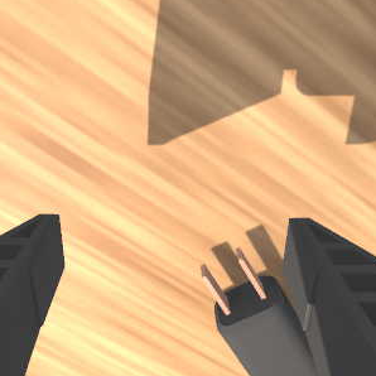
### Work out how far the plug at [268, 339] is from the camera's viewpoint. No need to be exact. Use a full sentence.
From the lens, the plug at [268, 339] is about 0.14 metres away.

### The plug at [268, 339] is how far from point [8, 22]? No need to be exact. Use a full sentence.
In the real scene, point [8, 22] and the plug at [268, 339] are separated by 0.12 metres, point to point.

### Give me the range from the camera to point [28, 93]. No need to be exact. Use a full sentence.
Judging by eye, point [28, 93] is 0.11 metres from the camera.

